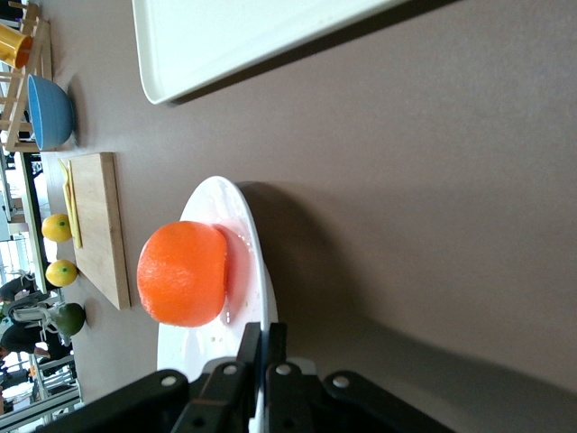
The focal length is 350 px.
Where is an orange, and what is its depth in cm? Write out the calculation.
Position in the image: (183, 273)
Edges: (183, 221), (183, 327)
Apparent size = 327 − 221 = 106 px
True size ≈ 6.7 cm
Depth = focal length × true size ÷ apparent size = 350 × 6.7 ÷ 106 = 22.1 cm
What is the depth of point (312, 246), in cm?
20.2
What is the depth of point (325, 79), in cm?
17.7
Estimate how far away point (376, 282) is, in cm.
17.0
